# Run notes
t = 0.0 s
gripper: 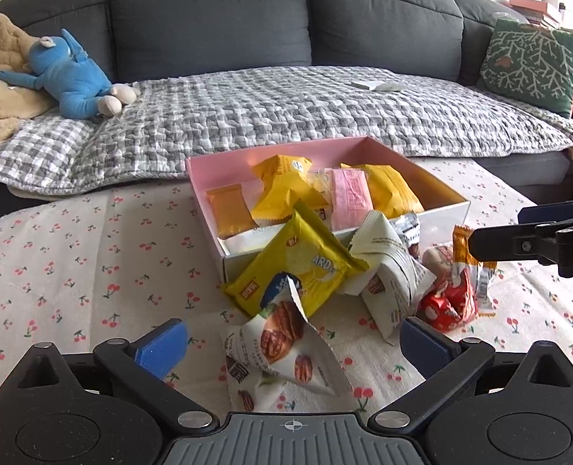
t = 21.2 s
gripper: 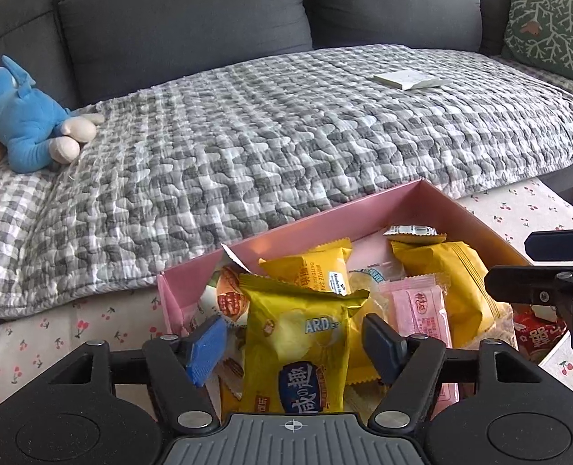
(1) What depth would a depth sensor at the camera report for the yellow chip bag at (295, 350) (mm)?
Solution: 166 mm.
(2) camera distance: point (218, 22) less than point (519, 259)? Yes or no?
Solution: No.
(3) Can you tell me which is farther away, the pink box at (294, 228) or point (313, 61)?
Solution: Point (313, 61).
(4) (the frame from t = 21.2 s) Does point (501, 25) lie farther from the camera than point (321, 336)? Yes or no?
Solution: Yes.
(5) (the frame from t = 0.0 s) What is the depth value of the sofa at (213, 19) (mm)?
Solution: 761 mm.
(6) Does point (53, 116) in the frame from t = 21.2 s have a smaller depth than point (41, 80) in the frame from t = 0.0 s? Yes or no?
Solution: Yes.
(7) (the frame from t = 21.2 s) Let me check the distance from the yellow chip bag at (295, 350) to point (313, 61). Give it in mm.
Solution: 597 mm.
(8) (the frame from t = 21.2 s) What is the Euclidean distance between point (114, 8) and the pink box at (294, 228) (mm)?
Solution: 675 mm.
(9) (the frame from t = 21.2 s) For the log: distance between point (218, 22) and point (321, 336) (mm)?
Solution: 700 mm.
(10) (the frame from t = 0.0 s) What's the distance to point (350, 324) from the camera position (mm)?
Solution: 238 mm.
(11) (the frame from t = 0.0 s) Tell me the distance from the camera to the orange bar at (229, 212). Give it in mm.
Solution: 345 mm.
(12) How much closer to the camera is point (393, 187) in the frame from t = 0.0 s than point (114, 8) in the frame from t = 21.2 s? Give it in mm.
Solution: 212 mm.
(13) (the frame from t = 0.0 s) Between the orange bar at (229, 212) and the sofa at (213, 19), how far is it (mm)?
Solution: 706 mm.
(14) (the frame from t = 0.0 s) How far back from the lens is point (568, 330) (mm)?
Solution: 217 mm.
